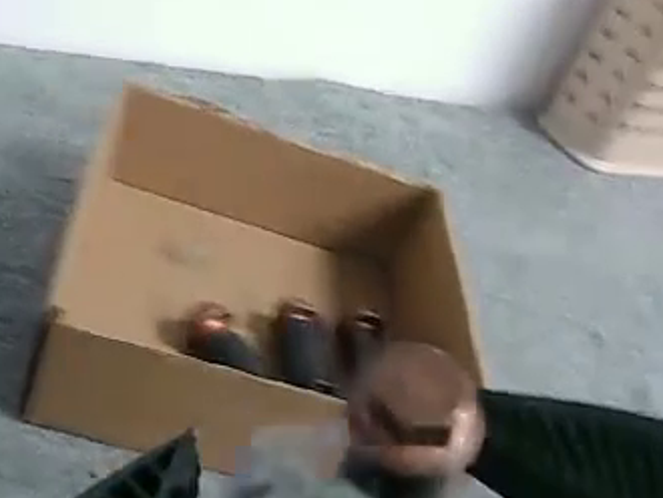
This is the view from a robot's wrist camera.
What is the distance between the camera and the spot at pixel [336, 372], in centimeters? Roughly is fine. 35 centimeters
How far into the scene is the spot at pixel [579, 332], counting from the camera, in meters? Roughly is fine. 0.47 meters
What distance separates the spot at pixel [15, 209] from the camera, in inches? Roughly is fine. 14 inches
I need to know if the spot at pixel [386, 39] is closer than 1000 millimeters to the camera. yes
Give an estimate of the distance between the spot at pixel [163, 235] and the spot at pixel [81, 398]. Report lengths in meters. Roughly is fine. 0.12 meters
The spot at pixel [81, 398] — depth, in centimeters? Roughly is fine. 28 centimeters
